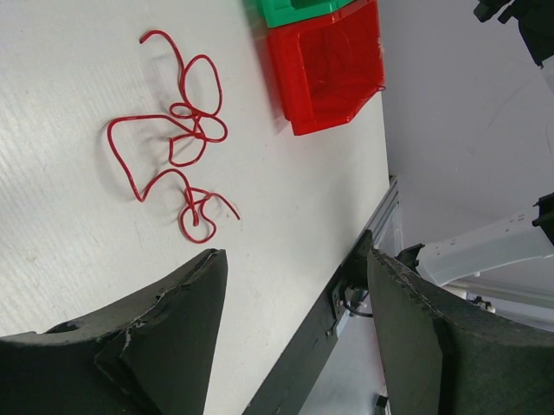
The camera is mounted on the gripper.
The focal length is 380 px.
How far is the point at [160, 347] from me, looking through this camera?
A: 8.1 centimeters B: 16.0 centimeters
A
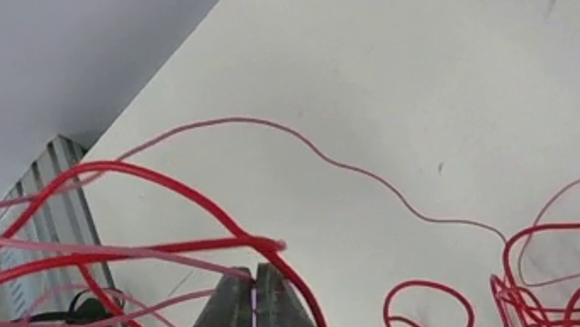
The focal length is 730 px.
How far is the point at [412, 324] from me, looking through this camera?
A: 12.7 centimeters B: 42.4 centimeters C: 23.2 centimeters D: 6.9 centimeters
B
